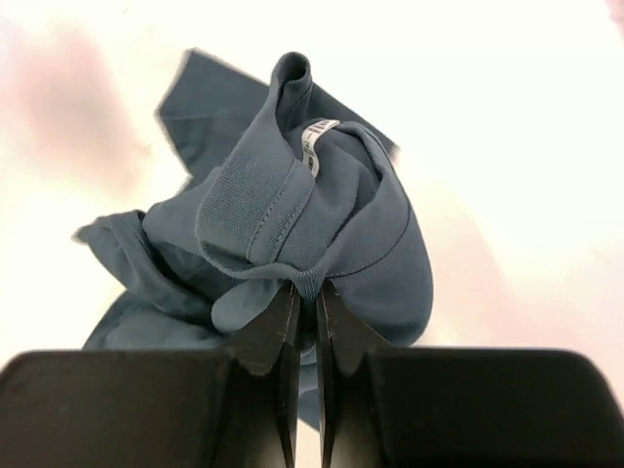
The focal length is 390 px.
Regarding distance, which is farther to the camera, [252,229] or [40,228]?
[40,228]

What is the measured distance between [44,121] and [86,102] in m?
0.046

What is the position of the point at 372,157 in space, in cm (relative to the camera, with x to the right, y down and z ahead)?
(2.7, -3.2, 16.3)

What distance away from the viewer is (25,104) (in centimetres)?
36.1

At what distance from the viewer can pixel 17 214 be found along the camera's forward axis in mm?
366

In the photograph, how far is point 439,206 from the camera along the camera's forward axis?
324 mm

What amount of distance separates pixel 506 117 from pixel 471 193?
0.226ft

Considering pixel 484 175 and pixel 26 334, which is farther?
pixel 26 334

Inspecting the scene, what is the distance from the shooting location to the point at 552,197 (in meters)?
0.315

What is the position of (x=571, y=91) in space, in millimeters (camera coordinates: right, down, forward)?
(216, -116, 311)

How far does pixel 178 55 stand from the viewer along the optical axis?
0.343 m

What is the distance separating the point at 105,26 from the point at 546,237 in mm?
432

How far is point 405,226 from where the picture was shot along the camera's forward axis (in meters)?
0.161

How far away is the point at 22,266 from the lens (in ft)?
1.202

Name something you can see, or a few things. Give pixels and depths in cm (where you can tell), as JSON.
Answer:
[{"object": "teal-blue t-shirt", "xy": [293, 224]}, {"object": "small white label", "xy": [310, 137], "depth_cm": 16.4}]

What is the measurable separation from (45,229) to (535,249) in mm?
443

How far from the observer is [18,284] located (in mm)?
368

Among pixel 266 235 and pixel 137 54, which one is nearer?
pixel 266 235
